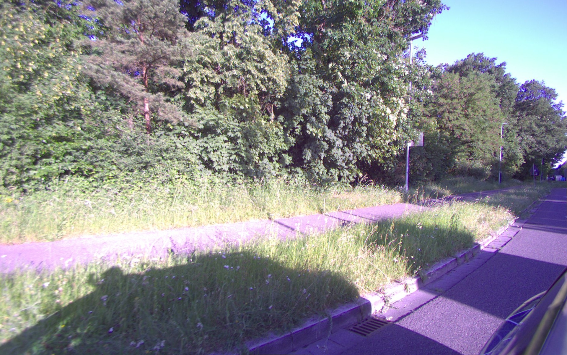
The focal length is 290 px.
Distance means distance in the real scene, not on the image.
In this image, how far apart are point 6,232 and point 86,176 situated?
114 inches

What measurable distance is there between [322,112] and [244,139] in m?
3.83

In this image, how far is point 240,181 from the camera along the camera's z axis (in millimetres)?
9782

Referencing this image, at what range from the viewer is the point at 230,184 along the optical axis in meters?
9.05

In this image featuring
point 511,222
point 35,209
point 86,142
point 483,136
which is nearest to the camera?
point 35,209

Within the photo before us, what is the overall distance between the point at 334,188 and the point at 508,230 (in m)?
6.54

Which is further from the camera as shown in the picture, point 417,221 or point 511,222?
point 511,222

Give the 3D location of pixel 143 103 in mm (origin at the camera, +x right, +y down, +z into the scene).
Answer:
(-4556, -2272, 9838)

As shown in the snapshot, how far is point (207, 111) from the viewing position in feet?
40.7

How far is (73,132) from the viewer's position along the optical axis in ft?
24.3

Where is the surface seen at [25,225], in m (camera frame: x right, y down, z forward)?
(-4.79, 0.94, 5.52)

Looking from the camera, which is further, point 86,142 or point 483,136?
point 483,136

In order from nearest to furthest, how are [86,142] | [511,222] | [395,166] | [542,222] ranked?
[86,142]
[511,222]
[542,222]
[395,166]

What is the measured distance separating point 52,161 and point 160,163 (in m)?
2.72

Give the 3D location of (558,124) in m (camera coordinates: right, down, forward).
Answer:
(49.39, -8.47, 51.85)

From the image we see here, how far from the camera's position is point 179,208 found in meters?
7.36

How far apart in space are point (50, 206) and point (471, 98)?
44273 mm

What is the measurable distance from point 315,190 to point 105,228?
25.8 feet

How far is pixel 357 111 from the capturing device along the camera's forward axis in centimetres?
1147

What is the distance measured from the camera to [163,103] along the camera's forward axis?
32.3ft

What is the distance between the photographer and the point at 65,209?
6.40 metres

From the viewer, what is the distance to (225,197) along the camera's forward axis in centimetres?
875

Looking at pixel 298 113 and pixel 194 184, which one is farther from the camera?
pixel 298 113
